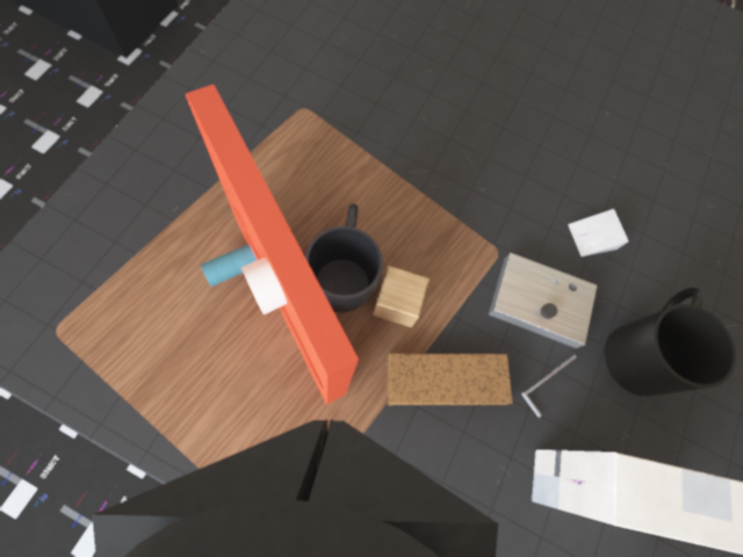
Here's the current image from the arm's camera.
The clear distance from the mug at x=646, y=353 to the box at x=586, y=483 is 7.7 cm.
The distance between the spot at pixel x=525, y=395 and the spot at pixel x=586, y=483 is 12.1 cm.
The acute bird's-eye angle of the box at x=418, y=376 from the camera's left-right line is 1 degree.
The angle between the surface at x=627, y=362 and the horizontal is 90 degrees.
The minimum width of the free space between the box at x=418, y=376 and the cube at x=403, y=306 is 3.1 cm.
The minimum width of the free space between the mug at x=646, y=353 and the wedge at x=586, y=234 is 7.4 cm.
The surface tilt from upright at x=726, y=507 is 90 degrees.
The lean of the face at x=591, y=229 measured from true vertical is 64 degrees.
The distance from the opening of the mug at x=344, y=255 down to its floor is 6.7 cm.
